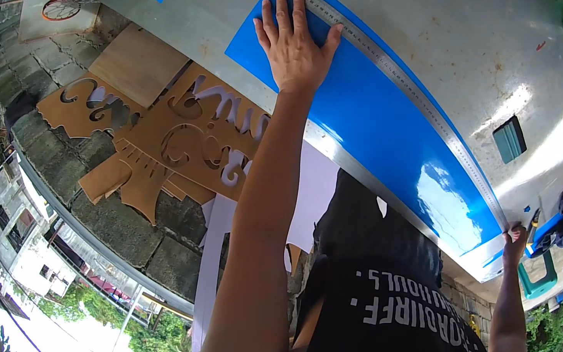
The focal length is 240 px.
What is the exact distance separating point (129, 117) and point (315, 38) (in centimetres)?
104.9

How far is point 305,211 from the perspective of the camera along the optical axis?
122.1cm

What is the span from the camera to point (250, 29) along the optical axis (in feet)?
1.142

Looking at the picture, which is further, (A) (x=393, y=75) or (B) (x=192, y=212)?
(B) (x=192, y=212)

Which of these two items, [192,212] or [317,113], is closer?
[317,113]

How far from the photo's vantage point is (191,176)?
39.94 inches

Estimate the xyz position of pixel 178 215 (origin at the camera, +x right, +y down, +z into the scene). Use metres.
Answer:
(-0.437, 0.163, 0.929)

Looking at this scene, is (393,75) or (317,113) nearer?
(393,75)

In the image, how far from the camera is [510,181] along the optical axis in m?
0.366

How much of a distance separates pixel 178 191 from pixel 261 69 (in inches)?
29.96

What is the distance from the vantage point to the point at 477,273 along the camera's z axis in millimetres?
608

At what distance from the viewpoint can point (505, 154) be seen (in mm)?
338

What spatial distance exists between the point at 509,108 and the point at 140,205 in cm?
117.2

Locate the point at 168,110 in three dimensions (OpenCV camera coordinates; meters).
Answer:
(-0.591, -0.332, 1.090)

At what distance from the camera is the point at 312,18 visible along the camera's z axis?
0.324 meters

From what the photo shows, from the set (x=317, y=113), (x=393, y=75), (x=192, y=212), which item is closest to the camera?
(x=393, y=75)

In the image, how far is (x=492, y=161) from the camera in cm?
35.9

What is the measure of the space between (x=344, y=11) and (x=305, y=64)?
0.112 m

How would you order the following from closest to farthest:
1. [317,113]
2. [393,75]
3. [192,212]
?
[393,75]
[317,113]
[192,212]

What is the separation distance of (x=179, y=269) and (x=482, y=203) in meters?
1.000

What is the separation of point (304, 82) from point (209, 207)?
784 mm

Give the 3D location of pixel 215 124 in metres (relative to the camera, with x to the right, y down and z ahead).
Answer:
(-0.350, -0.267, 1.186)

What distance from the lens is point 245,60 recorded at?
1.269 ft
